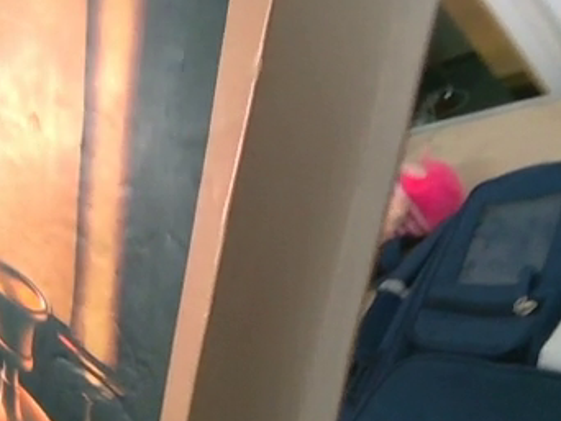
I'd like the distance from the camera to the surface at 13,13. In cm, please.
The distance from the camera to the surface at 13,13 is 9.4 centimetres.
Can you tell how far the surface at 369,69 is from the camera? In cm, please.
The estimated depth of the surface at 369,69 from the camera is 8.0 centimetres.
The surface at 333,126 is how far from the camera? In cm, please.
The surface at 333,126 lies at roughly 7.9 centimetres from the camera.
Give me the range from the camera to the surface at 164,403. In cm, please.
From the viewpoint of this photo, the surface at 164,403 is 8.5 centimetres away.
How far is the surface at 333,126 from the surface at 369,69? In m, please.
Straight-line distance, the surface at 333,126 to the surface at 369,69: 0.008 metres.
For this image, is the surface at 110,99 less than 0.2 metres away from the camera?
yep
